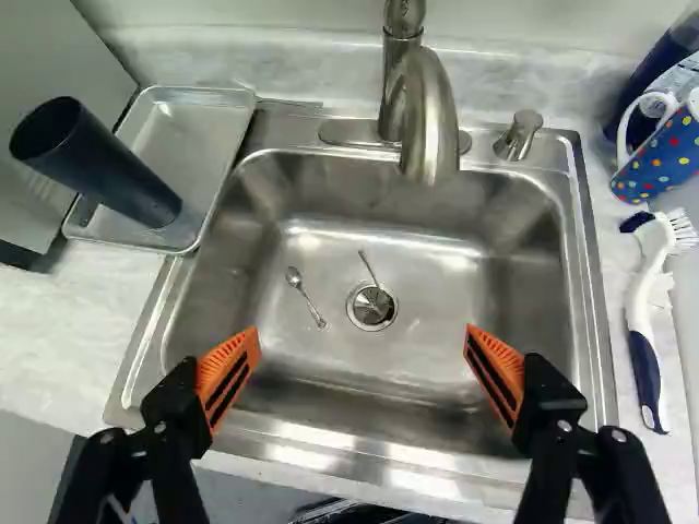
[request] Find out if the rimmed metal tray at (191,131) is farther than 20 centimeters from the camera
A) No
B) Yes
[reply] B
[request] Tell me the distance from the viewpoint to the surface at (319,266).
A) 32.5 centimeters
B) 56.3 centimeters
[reply] B
[request] what is distance of the round-cornered steel sink at (442,278) to the camera
A) 54.4 centimeters
B) 86.4 centimeters
[reply] A
[request] Estimate the distance from the camera to the surface at (629,121).
A) 13.5 centimeters
B) 21.8 centimeters
C) 35.1 centimeters
[reply] C
[request] Tell me the distance from the camera to the surface at (551,154).
A) 42.9 centimeters
B) 64.5 centimeters
C) 28.5 centimeters
[reply] A
[request] Can you tell me which is farther away, the surface at (514,491) or the surface at (600,508)?
A) the surface at (514,491)
B) the surface at (600,508)
[reply] A
[request] Tell me if the surface at (306,340) is nearer to the camera than 79 centimeters.
A) No
B) Yes
[reply] B
[request] Using depth, how far is the surface at (629,121) from the round-cornered steel sink at (442,278)?
A) 35.9 centimeters
B) 22.9 centimeters
[reply] A
